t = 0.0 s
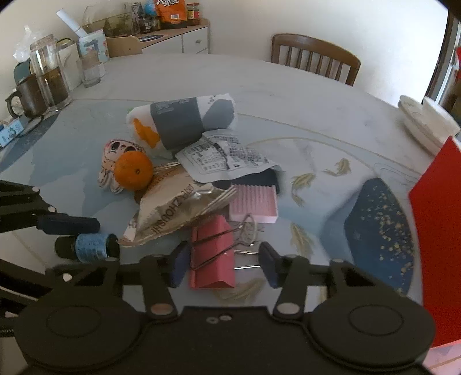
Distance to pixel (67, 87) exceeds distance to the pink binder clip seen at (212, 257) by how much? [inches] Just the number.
7.9
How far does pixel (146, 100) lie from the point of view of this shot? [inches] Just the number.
13.1
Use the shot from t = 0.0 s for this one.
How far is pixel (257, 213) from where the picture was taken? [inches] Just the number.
7.3
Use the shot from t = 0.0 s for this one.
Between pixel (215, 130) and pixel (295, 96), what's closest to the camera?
pixel (215, 130)
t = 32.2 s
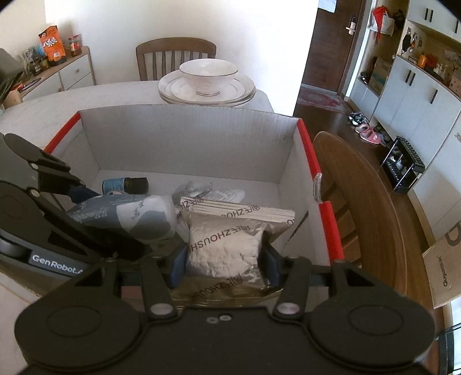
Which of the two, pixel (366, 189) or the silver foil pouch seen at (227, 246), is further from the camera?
pixel (366, 189)
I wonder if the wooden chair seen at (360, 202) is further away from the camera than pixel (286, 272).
yes
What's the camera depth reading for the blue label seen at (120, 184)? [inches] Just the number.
9.7
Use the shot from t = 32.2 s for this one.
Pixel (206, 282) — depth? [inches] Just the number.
4.5
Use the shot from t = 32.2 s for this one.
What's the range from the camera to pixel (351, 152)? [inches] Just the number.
12.7
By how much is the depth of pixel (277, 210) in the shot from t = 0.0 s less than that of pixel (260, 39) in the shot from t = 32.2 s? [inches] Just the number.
27.6
